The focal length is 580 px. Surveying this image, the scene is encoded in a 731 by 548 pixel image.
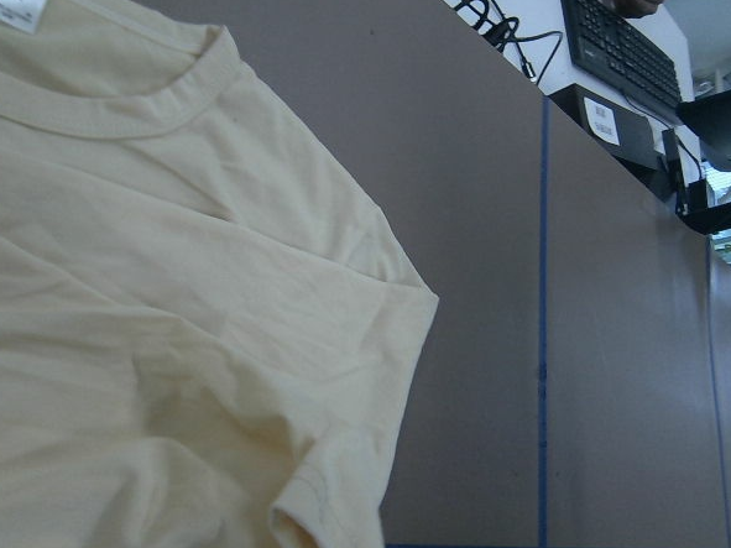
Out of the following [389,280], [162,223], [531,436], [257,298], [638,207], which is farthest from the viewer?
[638,207]

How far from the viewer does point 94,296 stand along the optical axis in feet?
0.754

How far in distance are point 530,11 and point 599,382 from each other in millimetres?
544

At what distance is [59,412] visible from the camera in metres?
0.212

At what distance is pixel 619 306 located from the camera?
569 mm

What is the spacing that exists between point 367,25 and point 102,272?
0.829 ft

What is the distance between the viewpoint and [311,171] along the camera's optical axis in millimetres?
326

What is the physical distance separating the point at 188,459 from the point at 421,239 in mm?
208

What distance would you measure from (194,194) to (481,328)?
0.225 meters

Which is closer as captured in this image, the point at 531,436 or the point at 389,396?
the point at 389,396

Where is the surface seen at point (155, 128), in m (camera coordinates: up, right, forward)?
(0.067, -0.097, 0.266)

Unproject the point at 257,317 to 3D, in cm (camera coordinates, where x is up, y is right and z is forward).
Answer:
(-2.1, -5.3, 28.0)

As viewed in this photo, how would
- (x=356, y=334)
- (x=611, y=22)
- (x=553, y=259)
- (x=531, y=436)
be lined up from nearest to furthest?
1. (x=356, y=334)
2. (x=531, y=436)
3. (x=553, y=259)
4. (x=611, y=22)

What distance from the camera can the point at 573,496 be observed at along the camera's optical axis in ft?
1.450

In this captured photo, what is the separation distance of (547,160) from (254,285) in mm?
347

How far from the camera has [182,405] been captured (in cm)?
24.2

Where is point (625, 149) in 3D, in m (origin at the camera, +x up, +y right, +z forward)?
(0.165, 0.344, 0.768)

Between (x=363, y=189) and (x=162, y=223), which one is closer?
(x=162, y=223)

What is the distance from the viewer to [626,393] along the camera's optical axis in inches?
21.35

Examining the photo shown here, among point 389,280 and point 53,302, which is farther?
point 389,280

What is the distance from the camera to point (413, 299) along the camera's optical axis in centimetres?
35.8

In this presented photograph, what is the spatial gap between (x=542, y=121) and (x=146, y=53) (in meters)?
0.377

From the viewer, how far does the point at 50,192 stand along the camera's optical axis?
0.228 metres
